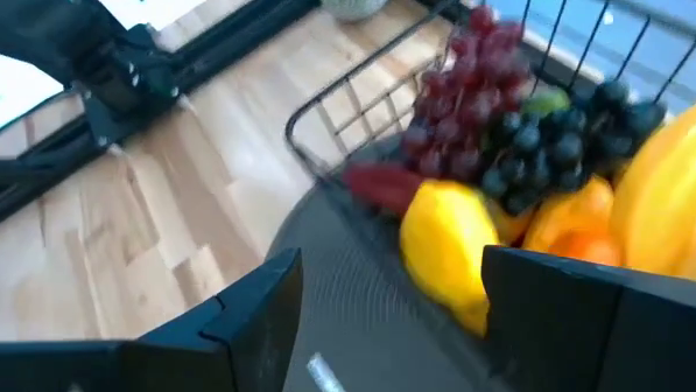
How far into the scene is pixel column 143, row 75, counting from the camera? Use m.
about 0.480 m
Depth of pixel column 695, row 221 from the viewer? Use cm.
about 18.7 cm
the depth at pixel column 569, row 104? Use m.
about 0.250 m
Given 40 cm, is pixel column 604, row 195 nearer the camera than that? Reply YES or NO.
YES
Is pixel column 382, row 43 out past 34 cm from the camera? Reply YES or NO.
YES
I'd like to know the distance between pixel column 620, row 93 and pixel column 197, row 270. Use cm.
about 37.6 cm
